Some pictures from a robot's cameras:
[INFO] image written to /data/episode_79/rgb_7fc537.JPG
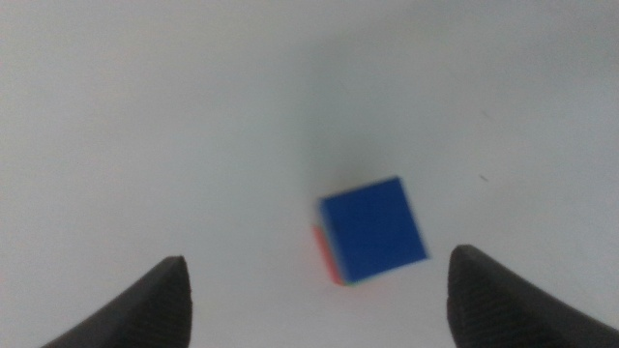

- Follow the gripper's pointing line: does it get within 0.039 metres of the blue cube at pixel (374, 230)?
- Nope
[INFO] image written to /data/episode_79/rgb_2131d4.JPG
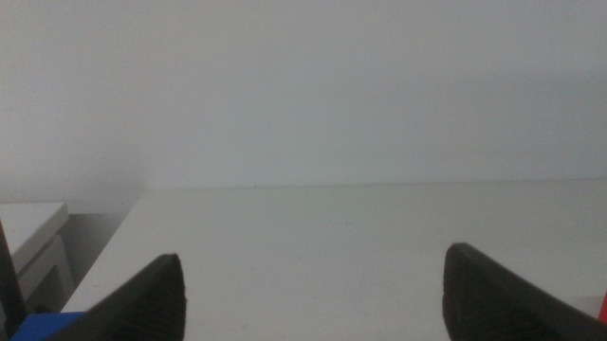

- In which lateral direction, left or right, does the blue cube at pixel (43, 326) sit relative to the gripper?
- Left
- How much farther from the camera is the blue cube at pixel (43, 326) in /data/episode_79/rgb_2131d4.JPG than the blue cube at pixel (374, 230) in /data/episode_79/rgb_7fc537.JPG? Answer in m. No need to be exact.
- 0.04 metres
